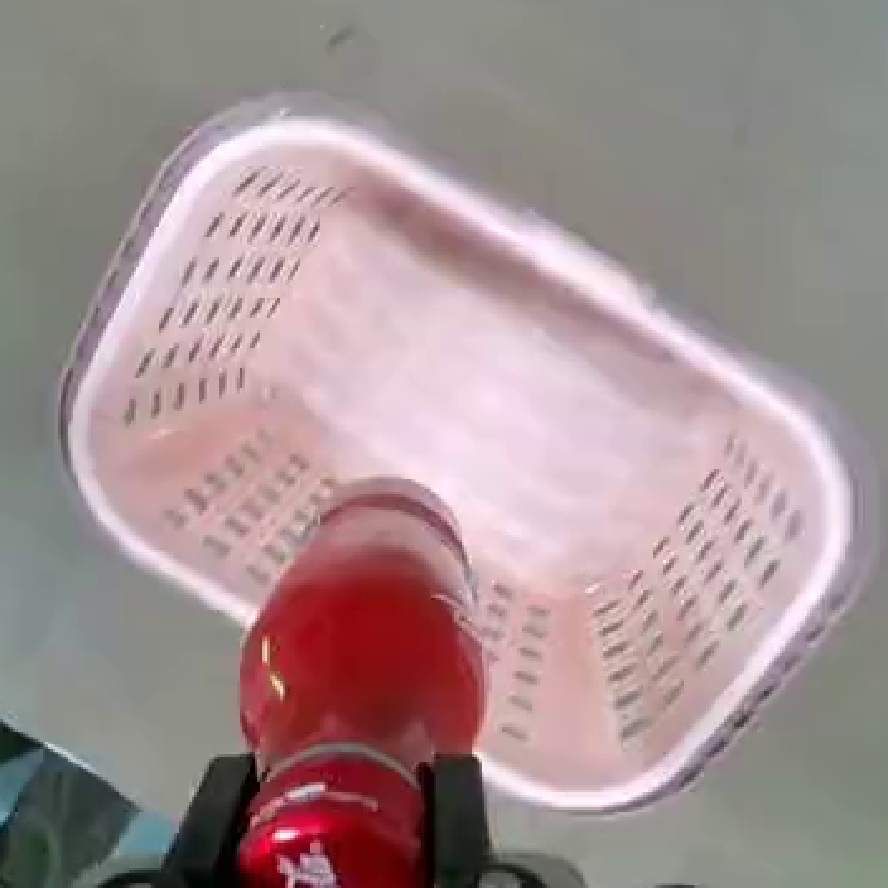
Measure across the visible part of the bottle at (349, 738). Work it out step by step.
True size ≈ 4.0 cm
Opposite edges: (246, 736), (473, 741)
Apparent size = √((473 - 246)² + (741 - 736)²) = 227 px
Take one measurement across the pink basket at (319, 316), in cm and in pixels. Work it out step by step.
True size ≈ 30.8 cm
Opposite edges: (118, 252), (789, 669)
Apparent size = √((789 - 118)² + (669 - 252)²) = 790 px
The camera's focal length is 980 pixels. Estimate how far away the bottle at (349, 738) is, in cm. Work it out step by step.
Depth = focal length × true size / apparent size = 980 × 4.0 / 227 = 17.3 cm
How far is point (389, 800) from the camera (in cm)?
12.9
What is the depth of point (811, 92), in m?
0.461
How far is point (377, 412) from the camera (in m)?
0.548
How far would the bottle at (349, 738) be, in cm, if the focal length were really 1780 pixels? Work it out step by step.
Depth = focal length × true size / apparent size = 1780 × 4.0 / 227 = 31.4 cm
